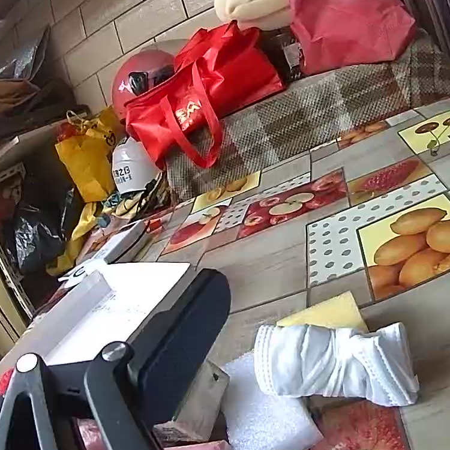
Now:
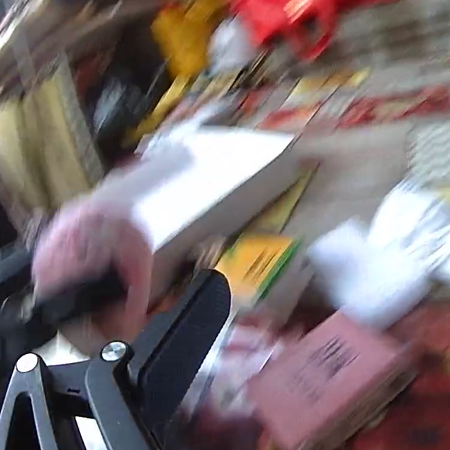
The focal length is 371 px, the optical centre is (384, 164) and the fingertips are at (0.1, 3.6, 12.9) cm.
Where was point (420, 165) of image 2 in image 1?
[321, 260]
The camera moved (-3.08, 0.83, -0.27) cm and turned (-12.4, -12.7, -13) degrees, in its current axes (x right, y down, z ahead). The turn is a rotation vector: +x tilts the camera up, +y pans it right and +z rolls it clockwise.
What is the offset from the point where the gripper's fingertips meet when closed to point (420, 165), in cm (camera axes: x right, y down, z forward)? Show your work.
Same point in image 1: (321, 260)
Lens distortion: too large to triangulate
Depth by eye ≈ 36.9 cm
Right of the camera = (x − centre x) × depth / focal length = (420 − 384) × 36.9 / 371 = 3.6 cm
Down from the camera = (y − centre y) × depth / focal length = (165 − 164) × 36.9 / 371 = 0.1 cm
Offset = (right, down, depth) − fingertips = (3.6, 0.1, 36.9) − (0.1, 3.6, 12.9) = (3.5, -3.5, 24.0) cm
Is that point where the fingertips would close? no
